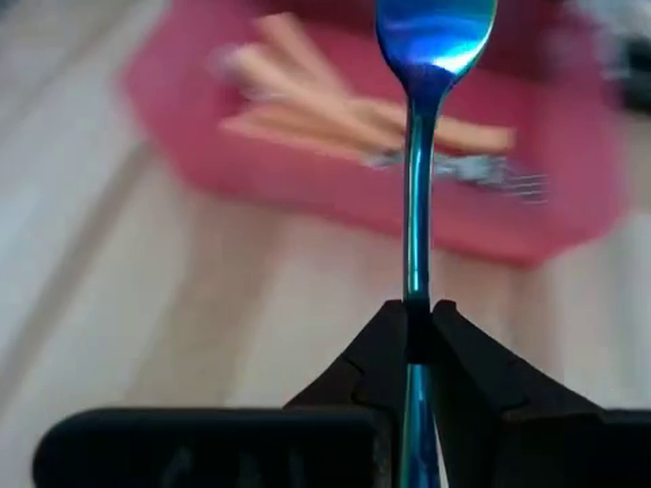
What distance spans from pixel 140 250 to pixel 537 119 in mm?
281

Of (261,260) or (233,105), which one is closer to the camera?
(261,260)

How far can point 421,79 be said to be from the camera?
9.8 centimetres

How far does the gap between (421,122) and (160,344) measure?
180mm

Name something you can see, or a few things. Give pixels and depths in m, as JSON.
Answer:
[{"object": "red tray", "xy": [341, 204], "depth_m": 0.247}]

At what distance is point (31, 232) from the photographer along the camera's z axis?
0.817 feet

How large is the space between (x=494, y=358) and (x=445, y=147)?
24.8 cm

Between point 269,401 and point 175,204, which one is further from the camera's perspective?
point 175,204

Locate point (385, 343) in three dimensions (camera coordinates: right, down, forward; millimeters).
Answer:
(11, 18, 79)

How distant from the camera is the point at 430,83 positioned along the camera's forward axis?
0.321 feet

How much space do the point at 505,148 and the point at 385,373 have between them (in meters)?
0.28

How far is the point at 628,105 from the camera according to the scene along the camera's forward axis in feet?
1.11

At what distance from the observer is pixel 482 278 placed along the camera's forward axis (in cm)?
26.0

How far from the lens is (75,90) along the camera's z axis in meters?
0.30

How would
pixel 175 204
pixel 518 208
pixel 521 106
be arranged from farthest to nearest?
pixel 521 106 > pixel 175 204 > pixel 518 208

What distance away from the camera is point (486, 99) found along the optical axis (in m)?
0.33

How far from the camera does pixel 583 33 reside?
284 millimetres

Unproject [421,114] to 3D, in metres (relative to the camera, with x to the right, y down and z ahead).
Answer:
(0.022, -0.030, 0.099)
